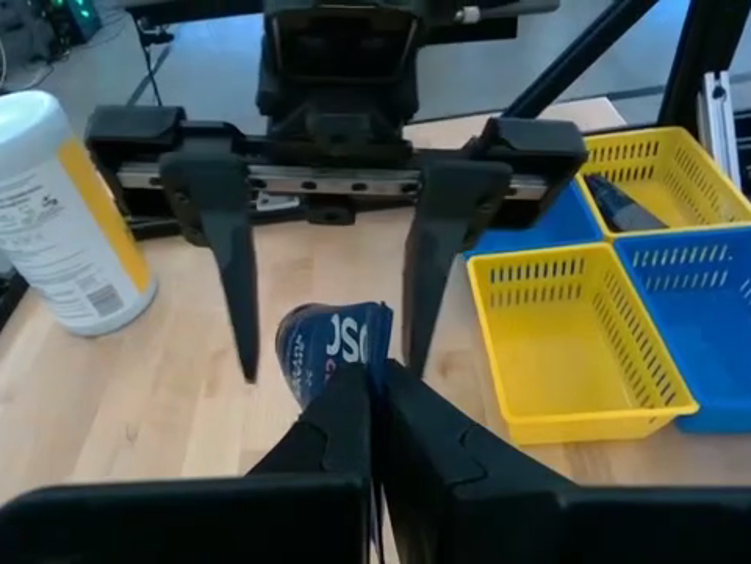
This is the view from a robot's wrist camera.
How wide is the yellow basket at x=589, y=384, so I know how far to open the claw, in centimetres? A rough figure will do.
12 centimetres

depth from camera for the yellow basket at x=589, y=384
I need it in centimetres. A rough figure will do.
37 centimetres

